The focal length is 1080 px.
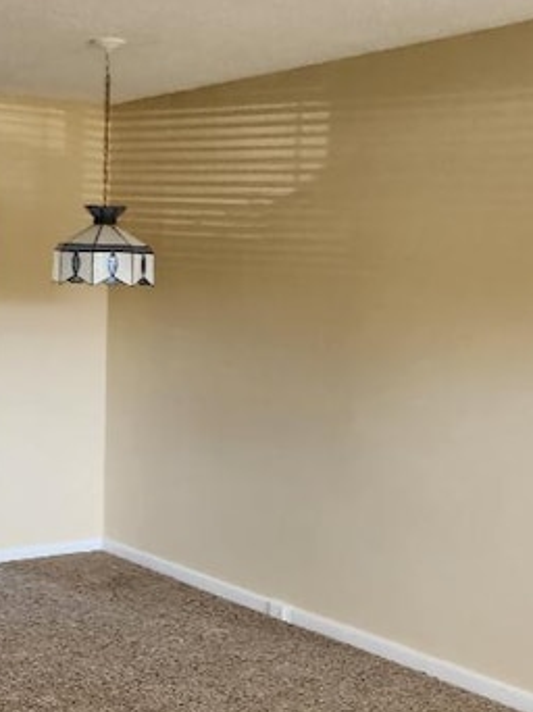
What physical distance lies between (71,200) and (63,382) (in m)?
1.03

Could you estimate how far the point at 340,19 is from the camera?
13.6ft

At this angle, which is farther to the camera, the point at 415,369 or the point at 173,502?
the point at 173,502

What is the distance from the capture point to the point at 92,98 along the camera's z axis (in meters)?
6.05

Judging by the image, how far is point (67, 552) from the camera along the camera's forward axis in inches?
245

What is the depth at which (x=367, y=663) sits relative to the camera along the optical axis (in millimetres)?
4650

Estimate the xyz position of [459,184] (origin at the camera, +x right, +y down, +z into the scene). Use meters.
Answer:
(0.74, -0.67, 4.42)

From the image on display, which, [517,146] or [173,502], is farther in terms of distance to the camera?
[173,502]

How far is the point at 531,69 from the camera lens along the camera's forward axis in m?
4.20

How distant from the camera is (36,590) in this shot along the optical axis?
5463 millimetres

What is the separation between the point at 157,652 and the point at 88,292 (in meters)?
2.35

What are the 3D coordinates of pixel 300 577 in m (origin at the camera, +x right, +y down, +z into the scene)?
(0.15, 1.05, 5.10)

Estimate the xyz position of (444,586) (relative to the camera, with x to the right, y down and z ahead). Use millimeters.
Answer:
(714, 943, 4497)

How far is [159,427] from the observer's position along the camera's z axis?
19.5ft

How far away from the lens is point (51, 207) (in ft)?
19.8

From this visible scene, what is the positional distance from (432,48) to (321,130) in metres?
0.66

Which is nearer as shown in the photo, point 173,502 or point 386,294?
point 386,294

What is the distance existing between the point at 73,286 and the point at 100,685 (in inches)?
106

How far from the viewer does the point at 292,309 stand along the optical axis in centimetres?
514

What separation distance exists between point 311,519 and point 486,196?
166 cm

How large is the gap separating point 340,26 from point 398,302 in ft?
3.74
